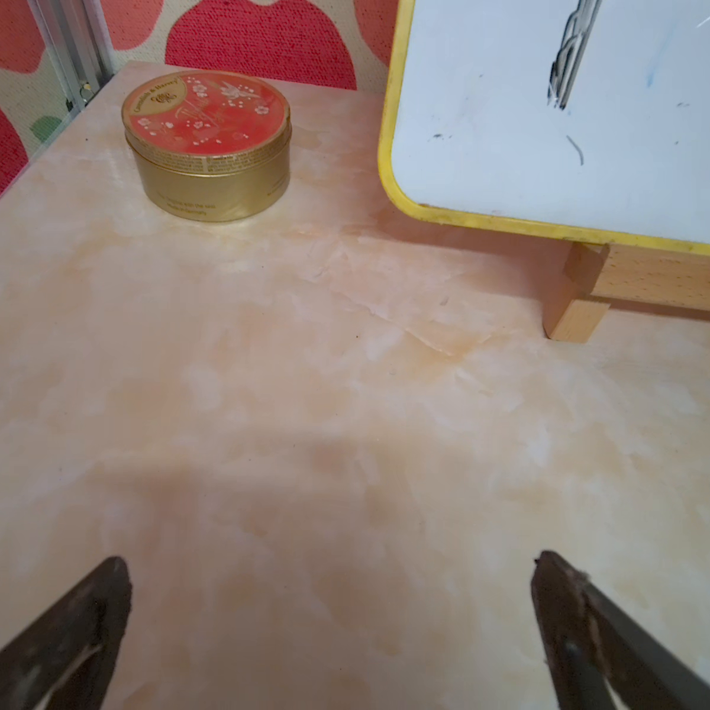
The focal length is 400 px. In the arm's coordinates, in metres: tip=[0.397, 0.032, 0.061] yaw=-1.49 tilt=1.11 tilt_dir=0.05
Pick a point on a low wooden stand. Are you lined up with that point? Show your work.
Low wooden stand: pixel (609, 272)
Where the gripper would land if lowered straight down: (315, 601)
Gap right in the picture ≈ 0.115 m
Gap up in the picture ≈ 0.102 m
Picture right, in the arm's axes = (cos(yaw), sin(yaw)) = (cos(-1.49), sin(-1.49)) = (0.081, -0.997)
Picture up, in the arm's axes = (-sin(yaw), cos(yaw)) = (0.997, 0.081)
Move = gap right * picture right + gap up * picture up = 0.115 * (0.081, -0.997) + 0.102 * (0.997, 0.081) = (0.111, -0.106) m
Target = tip + move = (0.397, 0.032) + (0.111, -0.106) = (0.508, -0.074) m
Distance to move = sqrt(0.111^2 + (-0.106)^2) = 0.153 m
Lined up (within 0.02 m)? 0.153 >= 0.02, so no
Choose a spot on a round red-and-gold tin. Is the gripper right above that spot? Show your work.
Round red-and-gold tin: pixel (207, 124)
Where the gripper would land if lowered straight down: (315, 601)
Gap right in the picture ≈ -0.067 m
Gap up in the picture ≈ 0.215 m
Picture right, in the arm's axes = (cos(yaw), sin(yaw)) = (cos(-1.49), sin(-1.49)) = (0.081, -0.997)
Picture up, in the arm's axes = (-sin(yaw), cos(yaw)) = (0.997, 0.081)
Move = gap right * picture right + gap up * picture up = -0.067 * (0.081, -0.997) + 0.215 * (0.997, 0.081) = (0.209, 0.084) m
Target = tip + move = (0.397, 0.032) + (0.209, 0.084) = (0.606, 0.116) m
Distance to move = sqrt(0.209^2 + 0.084^2) = 0.225 m
Lined up (within 0.02 m)? 0.225 >= 0.02, so no
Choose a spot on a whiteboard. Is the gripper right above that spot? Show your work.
Whiteboard: pixel (668, 154)
Where the gripper would land if lowered straight down: (315, 601)
Gap right in the picture ≈ 0.137 m
Gap up in the picture ≈ 0.137 m
Picture right, in the arm's axes = (cos(yaw), sin(yaw)) = (cos(-1.49), sin(-1.49)) = (0.081, -0.997)
Picture up, in the arm's axes = (-sin(yaw), cos(yaw)) = (0.997, 0.081)
Move = gap right * picture right + gap up * picture up = 0.137 * (0.081, -0.997) + 0.137 * (0.997, 0.081) = (0.148, -0.125) m
Target = tip + move = (0.397, 0.032) + (0.148, -0.125) = (0.545, -0.093) m
Distance to move = sqrt(0.148^2 + (-0.125)^2) = 0.194 m
Lined up (within 0.02 m)? 0.194 >= 0.02, so no
